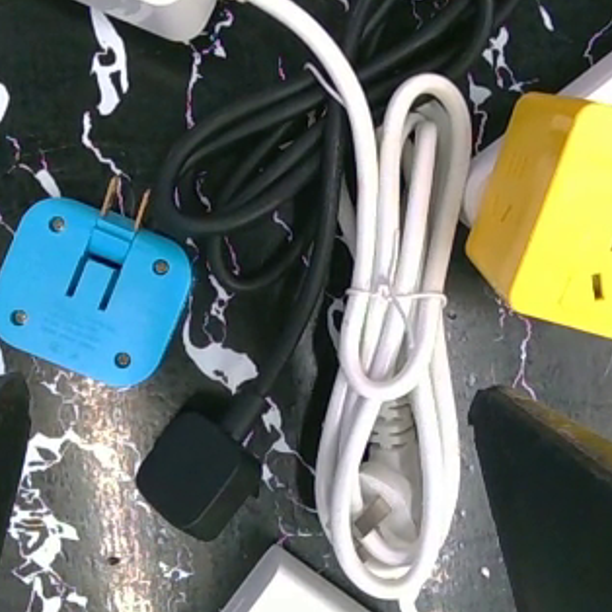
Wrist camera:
Which side border of the image, right or left, has more space between it and the black plug?
Right.
If the black plug were nudged slightly to the right in the image, would the gap between it and the blue adapter in the photo shrink?
No.
Would a small pan to the right move the blue adapter closer to the edge of the picture?
Yes.
